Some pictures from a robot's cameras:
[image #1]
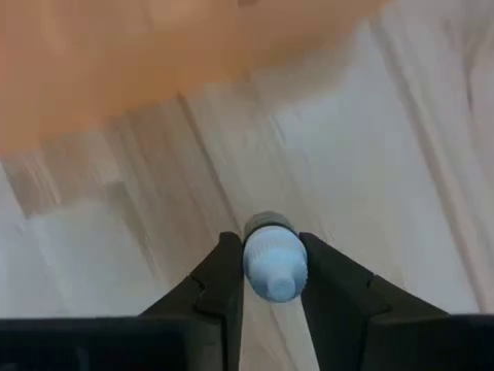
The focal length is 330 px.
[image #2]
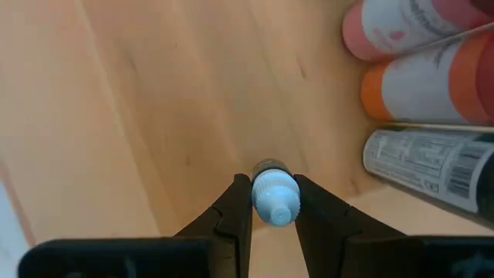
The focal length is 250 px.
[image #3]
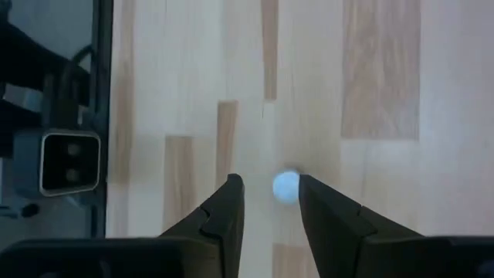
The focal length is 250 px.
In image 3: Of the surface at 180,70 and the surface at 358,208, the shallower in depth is the surface at 358,208.
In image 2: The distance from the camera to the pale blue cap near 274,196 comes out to 8.3 centimeters.
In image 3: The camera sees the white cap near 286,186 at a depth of 15.9 centimeters.
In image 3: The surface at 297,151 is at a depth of 16.8 centimeters.
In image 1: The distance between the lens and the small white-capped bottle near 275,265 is 8.2 centimeters.
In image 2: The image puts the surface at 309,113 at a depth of 14.0 centimeters.
